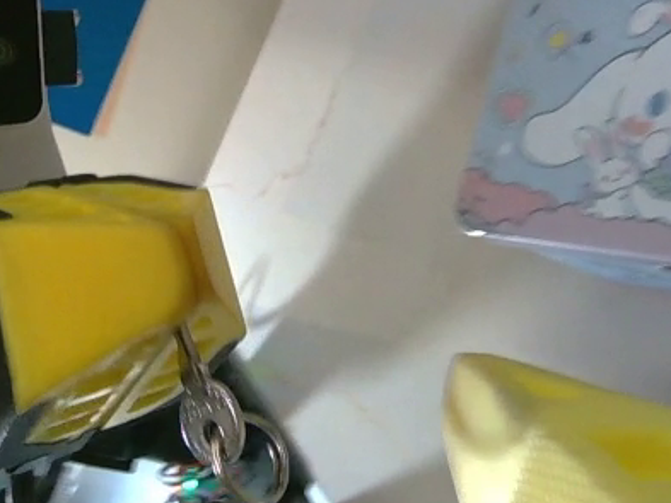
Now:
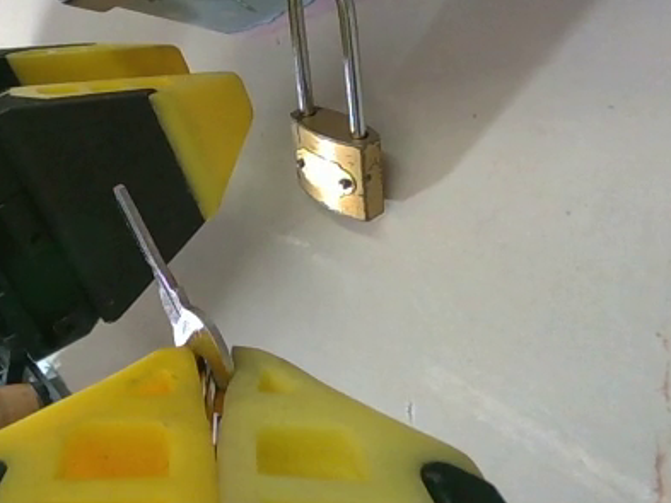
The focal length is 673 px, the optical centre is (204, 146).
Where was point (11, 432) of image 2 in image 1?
on the gripper
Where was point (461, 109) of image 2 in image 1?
out of view
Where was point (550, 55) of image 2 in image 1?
out of view
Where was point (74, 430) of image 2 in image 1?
on the gripper
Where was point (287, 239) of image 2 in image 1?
out of view
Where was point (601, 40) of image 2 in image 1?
out of view
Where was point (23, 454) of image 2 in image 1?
on the gripper
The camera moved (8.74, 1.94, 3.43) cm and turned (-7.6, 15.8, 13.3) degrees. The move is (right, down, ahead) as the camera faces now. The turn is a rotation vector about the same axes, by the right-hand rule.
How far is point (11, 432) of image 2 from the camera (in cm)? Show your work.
In image 1: it moves with the camera, so can't triangulate
Depth by eye ≈ 7.0 cm
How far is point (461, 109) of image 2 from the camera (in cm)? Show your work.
In image 1: out of view, so can't triangulate
Depth by eye ≈ 17.7 cm
